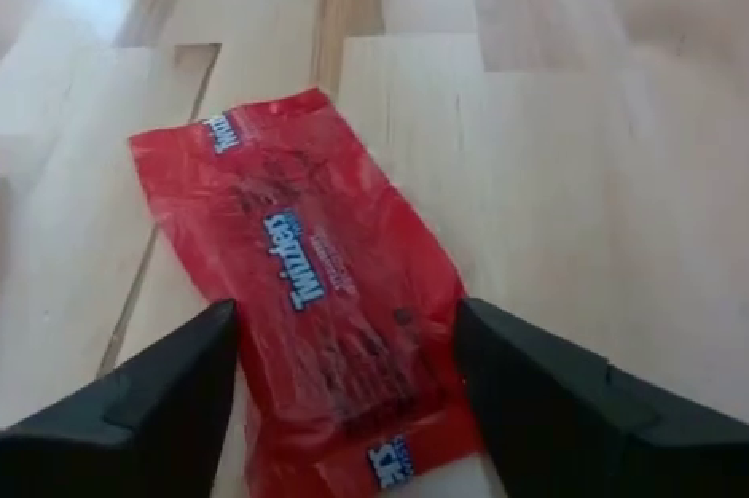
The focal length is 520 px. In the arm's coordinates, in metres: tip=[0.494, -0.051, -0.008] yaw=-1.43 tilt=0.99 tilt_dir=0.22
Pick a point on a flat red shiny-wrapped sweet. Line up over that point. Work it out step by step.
Flat red shiny-wrapped sweet: at (322, 282)
Spot straight below the gripper: (350, 322)
Offset right in the picture ≈ -0.005 m
Offset up in the picture ≈ 0.002 m
Picture right, in the arm's axes = (cos(yaw), sin(yaw)) = (cos(-1.43), sin(-1.43)) = (0.140, -0.990)
Picture up, in the arm's axes = (-sin(yaw), cos(yaw)) = (0.990, 0.140)
Move = offset right · picture right + offset up · picture up = -0.005 · (0.140, -0.990) + 0.002 · (0.990, 0.140) = (0.001, 0.005) m
Goal = tip + move = (0.494, -0.051) + (0.001, 0.005) = (0.495, -0.046) m
Distance to move = √(0.001² + 0.005²) = 0.005 m
Lined up before the move (within 0.02 m)? 0.005 < 0.02, so yes
